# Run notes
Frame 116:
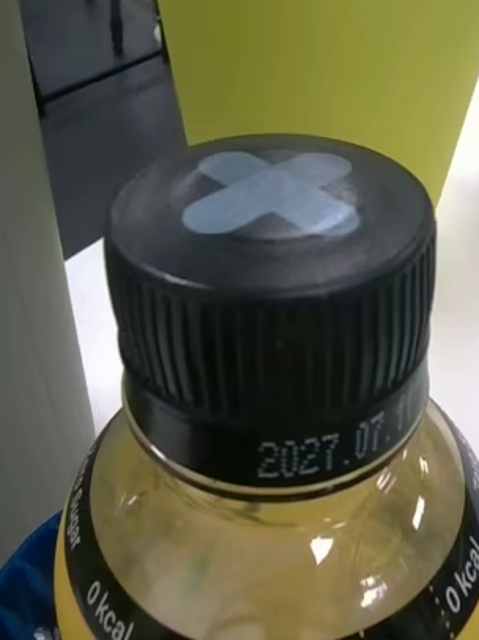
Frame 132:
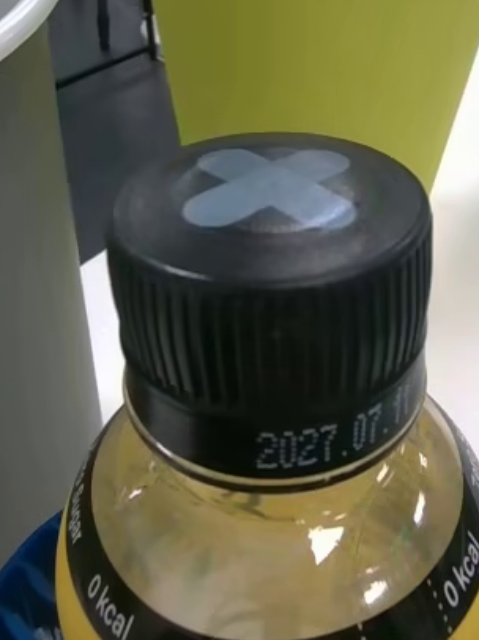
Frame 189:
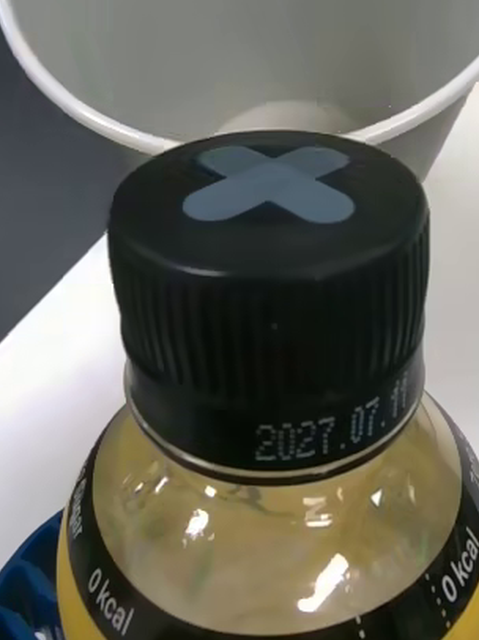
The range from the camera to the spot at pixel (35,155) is 48.2 cm.
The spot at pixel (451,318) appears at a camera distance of 40.3 cm.
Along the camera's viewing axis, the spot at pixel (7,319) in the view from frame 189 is 44.1 cm out.
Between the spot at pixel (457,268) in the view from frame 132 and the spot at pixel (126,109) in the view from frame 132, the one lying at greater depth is the spot at pixel (126,109) in the view from frame 132.
